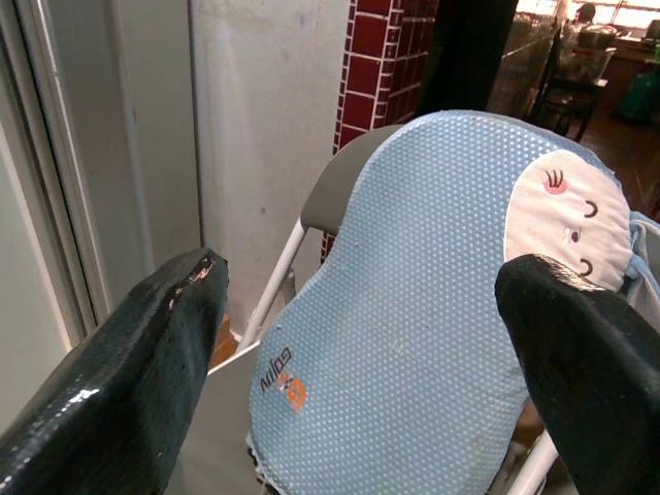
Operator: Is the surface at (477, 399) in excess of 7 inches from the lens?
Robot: Yes
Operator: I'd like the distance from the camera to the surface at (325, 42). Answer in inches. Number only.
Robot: 25.0
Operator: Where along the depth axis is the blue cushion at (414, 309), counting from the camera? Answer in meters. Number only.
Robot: 0.417
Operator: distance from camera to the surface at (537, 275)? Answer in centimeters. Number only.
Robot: 8.6
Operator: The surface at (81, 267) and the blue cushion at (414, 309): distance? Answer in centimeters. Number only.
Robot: 56.9
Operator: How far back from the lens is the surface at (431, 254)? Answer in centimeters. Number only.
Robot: 42.2
